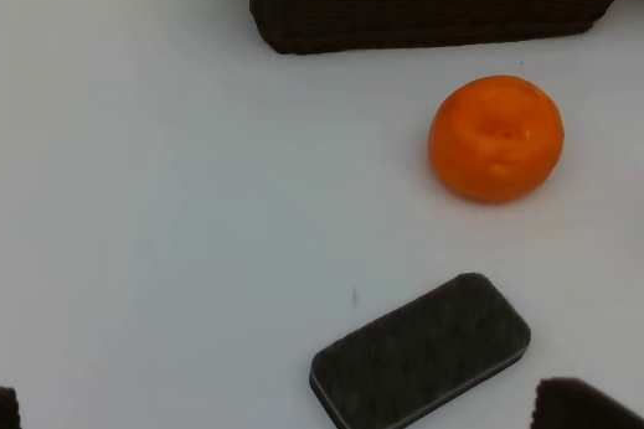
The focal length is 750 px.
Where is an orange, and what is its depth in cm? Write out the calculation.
Location: (498, 135)
Edges: (428, 140), (563, 140)
Apparent size = 563 − 428 = 135 px
Real size ≈ 7.4 cm
Depth = focal length × real size / apparent size = 750 × 7.4 / 135 = 41.1 cm
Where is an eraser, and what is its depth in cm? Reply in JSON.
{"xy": [422, 356], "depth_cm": 37.9}
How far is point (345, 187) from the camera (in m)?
0.459
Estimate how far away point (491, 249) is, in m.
0.434
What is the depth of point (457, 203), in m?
0.452
